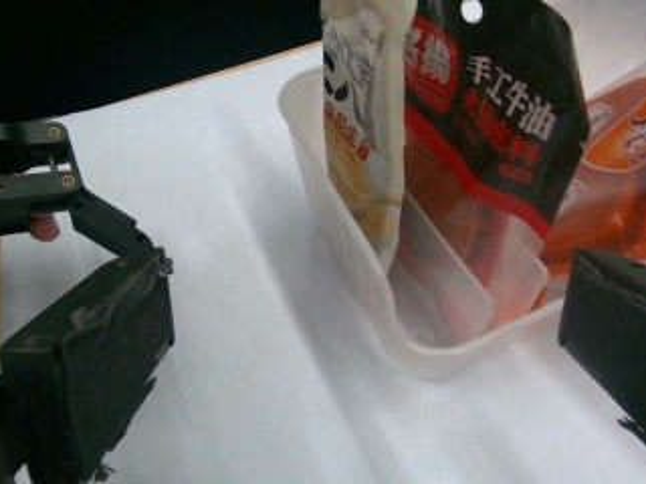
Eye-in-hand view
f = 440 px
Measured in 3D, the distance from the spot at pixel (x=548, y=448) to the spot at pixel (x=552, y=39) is 6.5 inches.
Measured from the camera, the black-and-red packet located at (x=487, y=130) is 6.0 inches away.
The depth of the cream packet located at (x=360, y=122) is 7.0 inches.
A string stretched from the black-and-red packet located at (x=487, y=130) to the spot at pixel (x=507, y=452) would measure 5.5 inches.
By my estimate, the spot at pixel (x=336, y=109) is 7.4 inches from the camera.
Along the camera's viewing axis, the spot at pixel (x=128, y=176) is 12.5 inches out.
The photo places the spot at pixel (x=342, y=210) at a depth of 6.4 inches.
